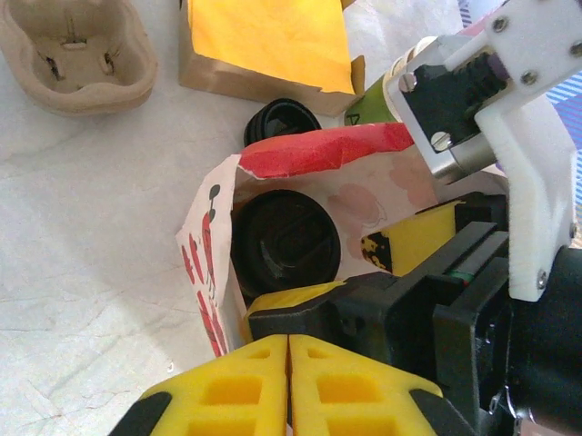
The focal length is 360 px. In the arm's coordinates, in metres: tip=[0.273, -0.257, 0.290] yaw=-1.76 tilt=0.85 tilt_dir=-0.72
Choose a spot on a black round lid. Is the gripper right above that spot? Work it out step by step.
Black round lid: at (285, 238)
Where the gripper would land: (136, 323)
Gap right in the image ≈ 0.072 m
Gap up in the image ≈ 0.061 m
Image right, in the arm's axes = (cos(yaw), sin(yaw)) = (cos(-1.76), sin(-1.76)) = (-0.188, -0.982)
Image up, in the arm's axes = (-sin(yaw), cos(yaw)) = (0.982, -0.188)
Move = gap right · image right + gap up · image up = 0.072 · (-0.188, -0.982) + 0.061 · (0.982, -0.188) = (0.046, -0.082) m
Goal = tip + move = (0.273, -0.257) + (0.046, -0.082) = (0.319, -0.339) m
Distance to move = √(0.046² + (-0.082)²) = 0.094 m
Lined up (within 0.02 m)? 0.094 ≥ 0.02, so no
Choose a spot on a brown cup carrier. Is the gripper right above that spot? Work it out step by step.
Brown cup carrier: at (79, 54)
Where the gripper would land: (136, 323)
Gap right in the image ≈ -0.074 m
Gap up in the image ≈ 0.234 m
Image right, in the arm's axes = (cos(yaw), sin(yaw)) = (cos(-1.76), sin(-1.76)) = (-0.188, -0.982)
Image up, in the arm's axes = (-sin(yaw), cos(yaw)) = (0.982, -0.188)
Move = gap right · image right + gap up · image up = -0.074 · (-0.188, -0.982) + 0.234 · (0.982, -0.188) = (0.244, 0.029) m
Goal = tip + move = (0.273, -0.257) + (0.244, 0.029) = (0.517, -0.228) m
Distance to move = √(0.244² + 0.029²) = 0.246 m
Lined up (within 0.02 m)? 0.246 ≥ 0.02, so no
